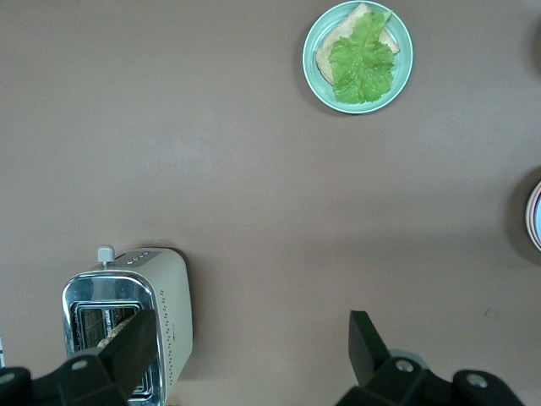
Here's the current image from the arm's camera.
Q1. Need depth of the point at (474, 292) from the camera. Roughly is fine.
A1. About 652 millimetres

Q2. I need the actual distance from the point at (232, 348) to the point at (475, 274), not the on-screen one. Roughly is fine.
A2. About 520 millimetres

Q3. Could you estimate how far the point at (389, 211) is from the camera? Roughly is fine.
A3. About 643 millimetres

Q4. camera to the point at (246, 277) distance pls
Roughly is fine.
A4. About 673 millimetres

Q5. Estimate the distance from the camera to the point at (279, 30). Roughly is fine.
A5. About 617 millimetres

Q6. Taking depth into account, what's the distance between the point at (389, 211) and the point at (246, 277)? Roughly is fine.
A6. About 316 millimetres

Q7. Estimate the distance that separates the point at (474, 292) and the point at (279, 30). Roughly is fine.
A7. About 641 millimetres

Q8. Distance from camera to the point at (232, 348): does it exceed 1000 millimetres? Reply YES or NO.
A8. NO

